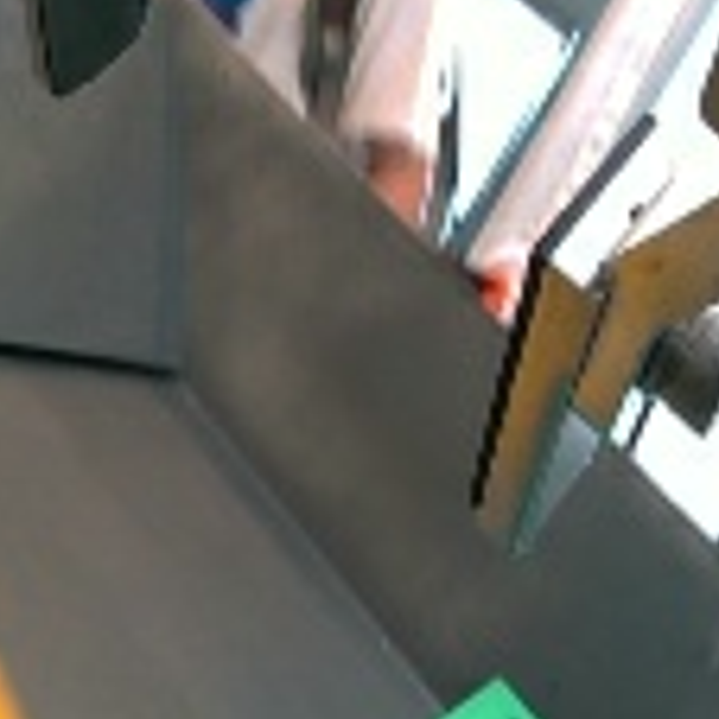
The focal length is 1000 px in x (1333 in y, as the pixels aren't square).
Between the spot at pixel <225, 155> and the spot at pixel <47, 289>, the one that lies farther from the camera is the spot at pixel <225, 155>.
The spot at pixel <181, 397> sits 62.2 cm from the camera.
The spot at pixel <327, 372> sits 61.6 cm from the camera.
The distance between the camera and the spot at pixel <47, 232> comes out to 52.7 cm.
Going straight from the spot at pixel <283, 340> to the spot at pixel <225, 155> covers 10.6 cm.
